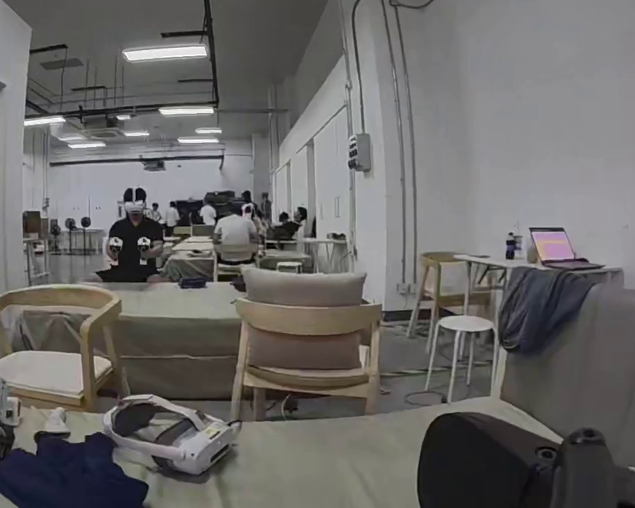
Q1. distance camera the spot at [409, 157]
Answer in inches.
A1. The camera is 147.0 in from the spot at [409, 157].

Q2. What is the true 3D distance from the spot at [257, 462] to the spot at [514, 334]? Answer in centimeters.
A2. About 70.4 cm.

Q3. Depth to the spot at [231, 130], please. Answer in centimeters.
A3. About 775.5 cm.

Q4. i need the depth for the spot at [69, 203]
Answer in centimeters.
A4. I'd say 686.2 cm.

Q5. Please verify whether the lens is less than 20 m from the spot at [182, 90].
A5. yes

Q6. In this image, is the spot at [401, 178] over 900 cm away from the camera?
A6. no

